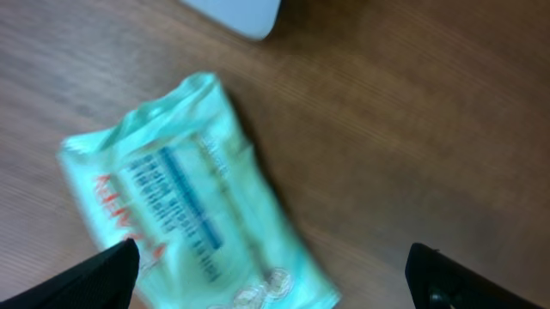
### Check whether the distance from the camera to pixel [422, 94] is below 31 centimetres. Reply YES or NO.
YES

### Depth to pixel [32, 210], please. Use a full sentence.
The camera sees pixel [32, 210] at a depth of 13.8 centimetres.

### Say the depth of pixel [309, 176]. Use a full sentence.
Relative to the camera, pixel [309, 176] sits at a depth of 15.0 centimetres.

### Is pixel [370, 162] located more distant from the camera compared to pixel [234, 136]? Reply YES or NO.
YES

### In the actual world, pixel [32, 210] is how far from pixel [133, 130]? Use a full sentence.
Between pixel [32, 210] and pixel [133, 130], the distance is 7.3 centimetres.

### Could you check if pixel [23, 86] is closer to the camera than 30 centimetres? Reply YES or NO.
YES

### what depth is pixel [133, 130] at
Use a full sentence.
The depth of pixel [133, 130] is 12.1 centimetres.

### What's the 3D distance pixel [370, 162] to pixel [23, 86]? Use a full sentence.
The actual distance between pixel [370, 162] and pixel [23, 86] is close to 18.4 centimetres.

